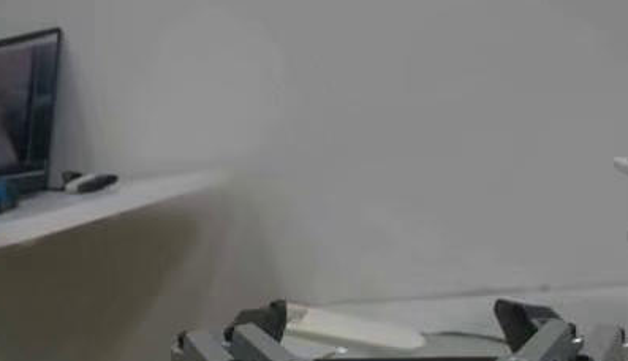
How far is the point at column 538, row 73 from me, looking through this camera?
24.4 inches
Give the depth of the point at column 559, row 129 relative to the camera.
24.5 inches
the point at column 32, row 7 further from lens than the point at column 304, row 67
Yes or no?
yes
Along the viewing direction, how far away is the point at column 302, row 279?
29.9 inches
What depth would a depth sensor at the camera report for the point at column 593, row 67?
23.6 inches
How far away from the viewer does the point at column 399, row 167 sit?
27.2 inches
